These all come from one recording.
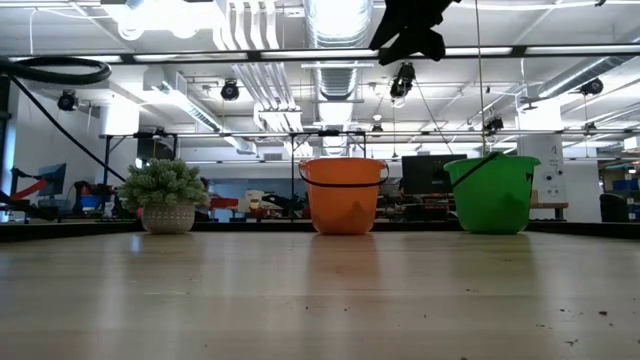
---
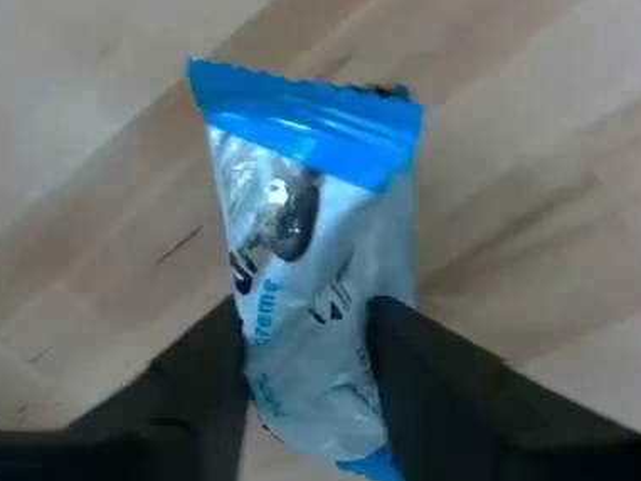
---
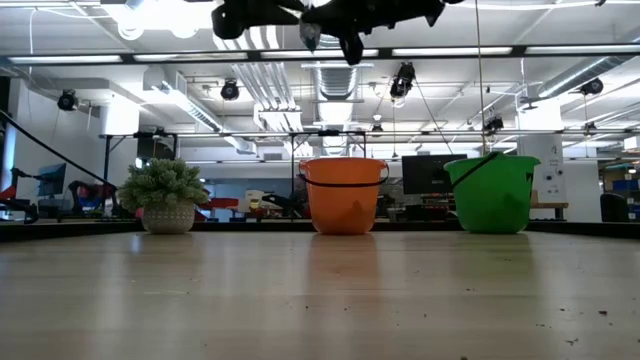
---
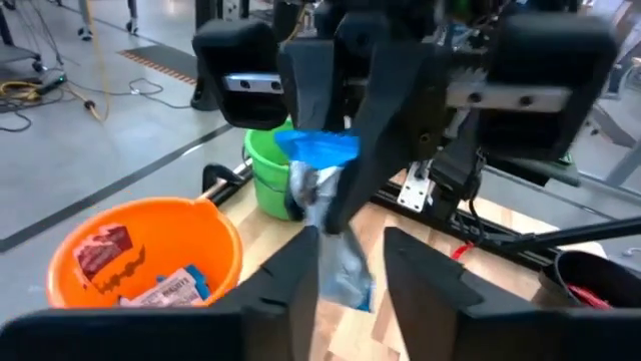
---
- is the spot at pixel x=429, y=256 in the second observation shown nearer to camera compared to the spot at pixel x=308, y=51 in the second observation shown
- nope
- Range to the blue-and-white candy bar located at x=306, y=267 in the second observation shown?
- Roughly 8.3 cm from the viewpoint.
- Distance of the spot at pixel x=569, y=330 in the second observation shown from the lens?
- Depth: 12.2 cm.
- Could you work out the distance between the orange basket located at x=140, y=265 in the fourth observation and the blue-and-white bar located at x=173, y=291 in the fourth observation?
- I get 5.6 cm.
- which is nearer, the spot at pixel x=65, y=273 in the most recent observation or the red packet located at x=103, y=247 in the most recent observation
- I'd say the spot at pixel x=65, y=273 in the most recent observation.
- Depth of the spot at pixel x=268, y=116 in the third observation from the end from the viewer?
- The depth is 7.5 cm.
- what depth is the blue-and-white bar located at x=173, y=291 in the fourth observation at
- The depth is 38.0 cm.
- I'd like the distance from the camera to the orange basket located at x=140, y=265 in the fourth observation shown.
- 39.7 cm or so.
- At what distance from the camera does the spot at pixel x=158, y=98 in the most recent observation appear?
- Somewhere near 261.3 cm.
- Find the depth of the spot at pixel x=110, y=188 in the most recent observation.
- I'd estimate 173.2 cm.
